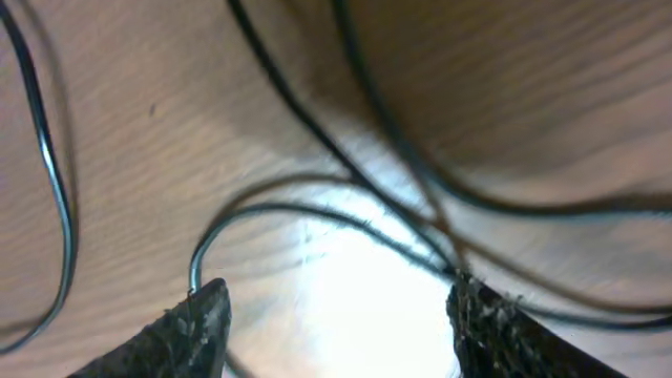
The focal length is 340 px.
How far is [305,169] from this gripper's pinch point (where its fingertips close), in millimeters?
64

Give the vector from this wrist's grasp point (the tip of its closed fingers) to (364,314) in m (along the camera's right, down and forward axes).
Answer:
(0.015, 0.024, 0.064)

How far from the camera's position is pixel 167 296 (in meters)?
0.177

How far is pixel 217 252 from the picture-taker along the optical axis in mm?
162

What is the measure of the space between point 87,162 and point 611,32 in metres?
0.215

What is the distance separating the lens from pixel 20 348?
0.693 feet

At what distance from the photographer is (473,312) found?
7.9 cm

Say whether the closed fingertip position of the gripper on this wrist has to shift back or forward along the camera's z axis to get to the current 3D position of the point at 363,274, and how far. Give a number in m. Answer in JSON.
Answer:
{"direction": "forward", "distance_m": 0.057}

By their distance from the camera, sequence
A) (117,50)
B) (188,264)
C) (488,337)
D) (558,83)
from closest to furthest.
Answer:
(488,337) → (558,83) → (117,50) → (188,264)

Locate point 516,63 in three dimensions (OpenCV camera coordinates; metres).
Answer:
(0.063, -0.043, 0.116)

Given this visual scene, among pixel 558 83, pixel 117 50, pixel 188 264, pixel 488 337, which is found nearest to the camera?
pixel 488 337

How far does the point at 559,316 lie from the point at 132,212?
198 mm

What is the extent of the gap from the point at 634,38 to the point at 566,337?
0.387 ft

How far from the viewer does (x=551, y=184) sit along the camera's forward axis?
126mm

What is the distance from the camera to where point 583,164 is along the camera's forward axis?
0.122 metres

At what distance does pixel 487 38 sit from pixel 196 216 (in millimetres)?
140

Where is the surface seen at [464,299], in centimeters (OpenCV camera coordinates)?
(3.3, 2.8, 8.5)

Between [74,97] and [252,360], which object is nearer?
[74,97]

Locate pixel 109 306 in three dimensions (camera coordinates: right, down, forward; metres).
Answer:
(-0.123, 0.066, 0.186)

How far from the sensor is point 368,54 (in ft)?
0.406

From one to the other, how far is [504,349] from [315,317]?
0.368 feet

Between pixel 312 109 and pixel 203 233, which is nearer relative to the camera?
pixel 312 109

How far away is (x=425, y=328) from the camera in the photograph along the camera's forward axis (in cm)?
15.5

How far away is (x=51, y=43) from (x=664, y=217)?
0.826 feet

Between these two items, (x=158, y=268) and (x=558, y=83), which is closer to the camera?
(x=558, y=83)

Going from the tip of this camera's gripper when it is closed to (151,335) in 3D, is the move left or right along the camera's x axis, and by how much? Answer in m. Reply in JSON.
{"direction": "left", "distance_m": 0.035}

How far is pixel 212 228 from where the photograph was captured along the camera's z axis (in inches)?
6.24
